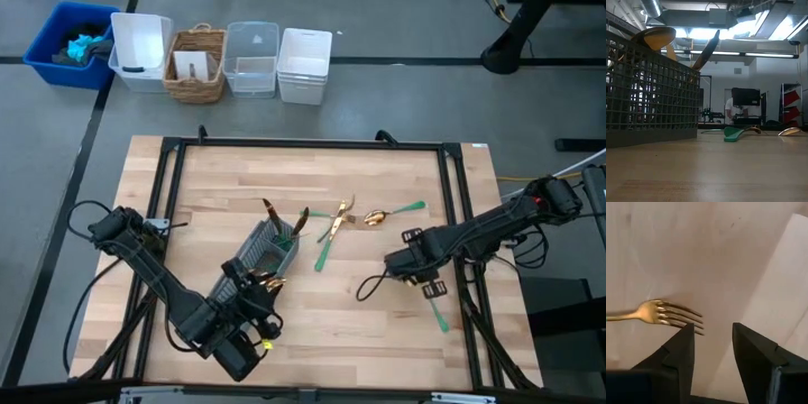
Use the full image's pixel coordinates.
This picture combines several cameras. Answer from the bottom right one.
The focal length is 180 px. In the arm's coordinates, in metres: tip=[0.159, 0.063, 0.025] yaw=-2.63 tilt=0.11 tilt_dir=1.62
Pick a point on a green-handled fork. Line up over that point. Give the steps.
Green-handled fork: pixel (638, 316)
Going straight down, the gripper lands at: (712, 304)
Gap right in the picture ≈ -0.059 m
Gap up in the picture ≈ -0.011 m
Picture right, in the arm's axes = (cos(yaw), sin(yaw)) = (cos(-2.63), sin(-2.63)) = (-0.872, -0.490)
Picture up, in the arm's axes = (-sin(yaw), cos(yaw)) = (0.490, -0.872)
Move = gap right * picture right + gap up * picture up = -0.059 * (-0.872, -0.490) + (-0.011) * (0.490, -0.872) = (0.046, 0.039) m
Goal = tip + move = (0.159, 0.063) + (0.046, 0.039) = (0.205, 0.102) m
Length of the move = sqrt(0.046^2 + 0.039^2) = 0.060 m
Lined up to begin with (within 0.02 m)? 0.060 >= 0.02, so no
